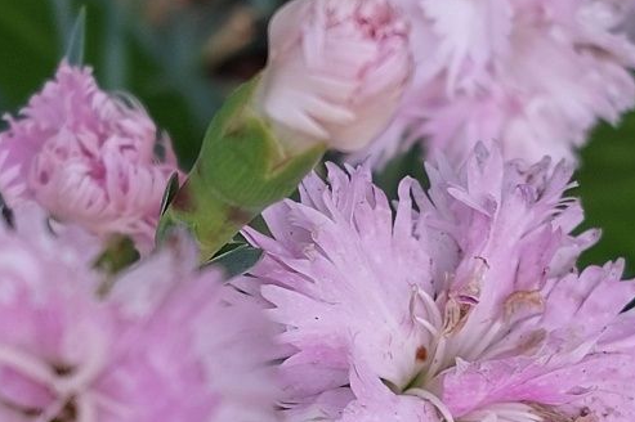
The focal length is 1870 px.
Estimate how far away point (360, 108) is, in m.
0.151
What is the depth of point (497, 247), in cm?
16.0
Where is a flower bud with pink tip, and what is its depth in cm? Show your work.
Pixel: (298, 108)
Edges: (189, 230), (389, 1)
Size in the image = sqrt((389 - 189)^2 + (230 - 1)^2) = 304 px
Actual size: about 2.5 cm
Depth = focal length * actual size / size in the image = 1870 * 2.5 / 304 = 15.4 cm
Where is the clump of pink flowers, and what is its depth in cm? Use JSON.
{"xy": [473, 387], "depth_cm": 16.2}
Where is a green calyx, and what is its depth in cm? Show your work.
Pixel: (236, 174)
Edges: (193, 234), (272, 125)
Size in the image = sqrt((272 - 193)^2 + (234 - 125)^2) = 135 px
Actual size: about 1.1 cm
Depth = focal length * actual size / size in the image = 1870 * 1.1 / 135 = 15.2 cm
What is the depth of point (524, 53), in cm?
19.4
